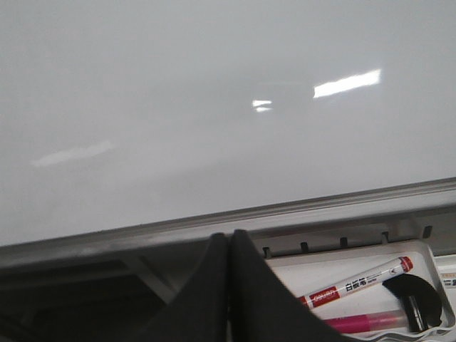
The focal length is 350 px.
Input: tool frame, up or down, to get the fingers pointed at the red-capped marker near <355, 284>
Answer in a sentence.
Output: In the gripper's frame, the vertical direction toward the red-capped marker near <355, 284> is down.
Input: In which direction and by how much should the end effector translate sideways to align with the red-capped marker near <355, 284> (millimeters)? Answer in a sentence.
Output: The lateral shift required before the jaws line up with the red-capped marker near <355, 284> is 129mm to the right.
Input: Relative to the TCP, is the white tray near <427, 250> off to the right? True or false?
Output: True.
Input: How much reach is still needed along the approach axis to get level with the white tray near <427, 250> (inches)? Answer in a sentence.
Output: The axial distance from the jaws to the white tray near <427, 250> is 7.7in.
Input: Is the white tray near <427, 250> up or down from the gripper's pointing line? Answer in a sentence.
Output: In the gripper's own frame, the vertical direction toward the white tray near <427, 250> is down.
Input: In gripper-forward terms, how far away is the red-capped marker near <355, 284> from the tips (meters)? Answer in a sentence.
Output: Along where the gripper points, the separation between its tips and the red-capped marker near <355, 284> is 0.189m.
